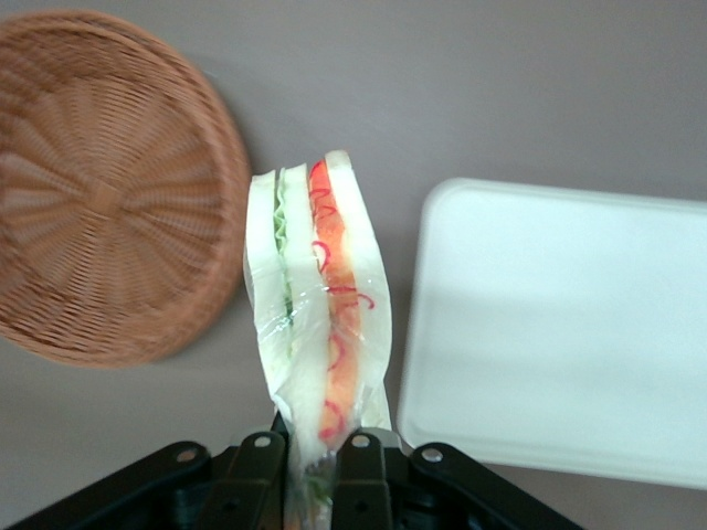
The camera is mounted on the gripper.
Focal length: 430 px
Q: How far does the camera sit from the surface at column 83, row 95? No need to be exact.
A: Roughly 15 inches.
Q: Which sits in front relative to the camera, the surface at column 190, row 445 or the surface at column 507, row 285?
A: The surface at column 190, row 445.
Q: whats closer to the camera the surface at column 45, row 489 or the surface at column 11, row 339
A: The surface at column 11, row 339.
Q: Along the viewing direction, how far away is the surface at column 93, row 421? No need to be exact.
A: Roughly 17 inches.
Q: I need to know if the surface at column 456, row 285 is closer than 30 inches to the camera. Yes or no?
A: Yes.
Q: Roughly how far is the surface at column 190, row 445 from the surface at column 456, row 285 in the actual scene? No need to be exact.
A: Roughly 13 inches.
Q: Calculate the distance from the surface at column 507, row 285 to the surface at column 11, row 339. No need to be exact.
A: Roughly 18 inches.
